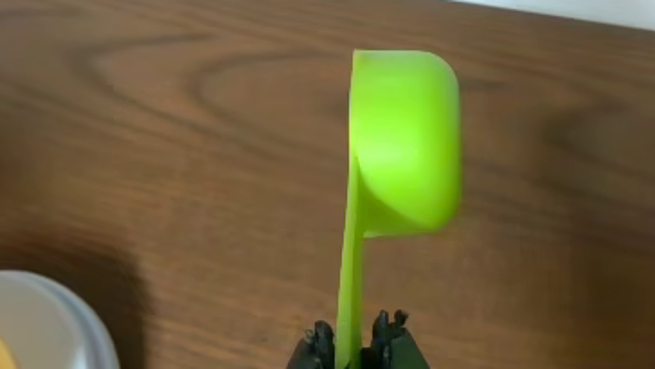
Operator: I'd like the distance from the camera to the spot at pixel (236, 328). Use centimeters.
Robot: 31.9
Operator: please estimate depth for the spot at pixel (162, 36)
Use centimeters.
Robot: 42.2
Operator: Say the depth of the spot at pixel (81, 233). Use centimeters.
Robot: 35.6
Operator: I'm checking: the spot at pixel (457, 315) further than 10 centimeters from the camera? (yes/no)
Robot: Yes
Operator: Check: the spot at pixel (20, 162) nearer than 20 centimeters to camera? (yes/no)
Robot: No
